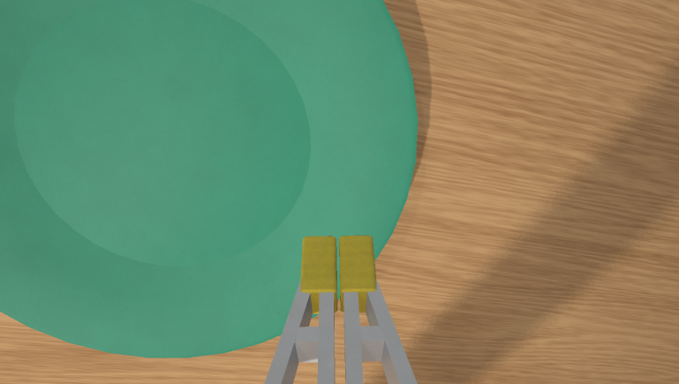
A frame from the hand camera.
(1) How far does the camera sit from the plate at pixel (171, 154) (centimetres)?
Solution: approximately 23 centimetres
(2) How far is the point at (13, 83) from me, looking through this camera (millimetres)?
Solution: approximately 202 millimetres
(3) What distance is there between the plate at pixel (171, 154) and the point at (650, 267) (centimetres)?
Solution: approximately 34 centimetres
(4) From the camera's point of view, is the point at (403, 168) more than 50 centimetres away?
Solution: no
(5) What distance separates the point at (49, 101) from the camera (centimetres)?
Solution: approximately 21 centimetres
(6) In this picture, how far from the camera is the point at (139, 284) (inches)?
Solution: approximately 10 inches
